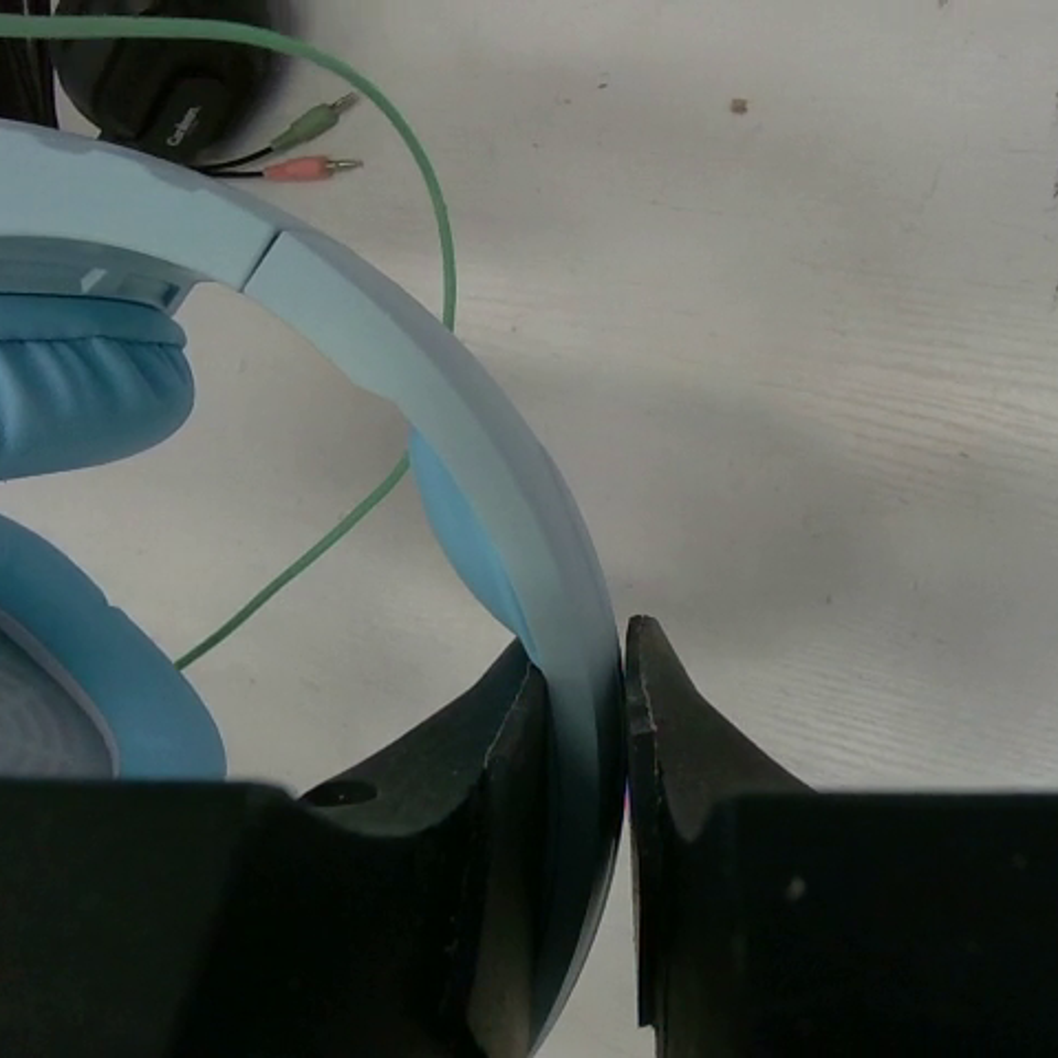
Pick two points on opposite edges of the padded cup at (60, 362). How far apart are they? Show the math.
True size ≈ 2.4 cm
Opposite edges: (60, 296), (60, 470)
Size in the image = 470 - 296 = 174 px
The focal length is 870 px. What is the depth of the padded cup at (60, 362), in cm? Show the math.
Depth = focal length * true size / size in the image = 870 * 2.4 / 174 = 12.0 cm
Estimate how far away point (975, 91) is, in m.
0.281
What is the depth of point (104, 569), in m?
0.454
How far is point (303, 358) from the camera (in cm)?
39.3
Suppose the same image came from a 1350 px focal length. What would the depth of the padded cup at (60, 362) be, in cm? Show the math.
Depth = focal length * true size / size in the image = 1350 * 2.4 / 174 = 18.6 cm
